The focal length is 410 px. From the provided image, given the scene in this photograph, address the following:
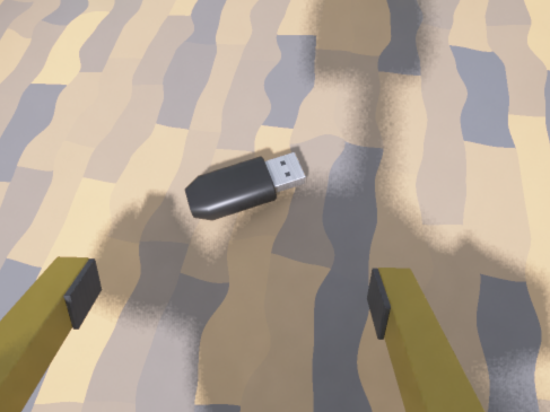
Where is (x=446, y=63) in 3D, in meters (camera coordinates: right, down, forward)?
(0.074, -0.062, 0.179)

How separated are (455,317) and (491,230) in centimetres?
3.4

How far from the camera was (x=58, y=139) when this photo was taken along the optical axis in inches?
6.91

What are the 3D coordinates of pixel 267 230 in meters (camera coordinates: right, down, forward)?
(-0.003, 0.009, 0.146)

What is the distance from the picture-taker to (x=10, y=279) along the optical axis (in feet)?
0.473

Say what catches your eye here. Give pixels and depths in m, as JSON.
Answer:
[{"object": "USB stick", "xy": [242, 186], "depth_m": 0.143}]

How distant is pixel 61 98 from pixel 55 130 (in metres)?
0.019

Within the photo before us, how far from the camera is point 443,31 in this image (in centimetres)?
19.0

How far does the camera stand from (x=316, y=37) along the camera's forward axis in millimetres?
195

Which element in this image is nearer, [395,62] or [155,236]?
[155,236]

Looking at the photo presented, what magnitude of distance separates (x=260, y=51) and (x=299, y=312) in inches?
4.89

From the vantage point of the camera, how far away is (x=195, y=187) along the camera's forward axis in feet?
0.477

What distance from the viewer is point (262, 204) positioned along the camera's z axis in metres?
0.151

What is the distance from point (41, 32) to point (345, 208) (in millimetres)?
185

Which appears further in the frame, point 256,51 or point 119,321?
point 256,51

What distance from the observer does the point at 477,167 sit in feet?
0.497

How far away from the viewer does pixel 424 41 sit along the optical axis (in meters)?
0.187

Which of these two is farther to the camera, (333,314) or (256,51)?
(256,51)
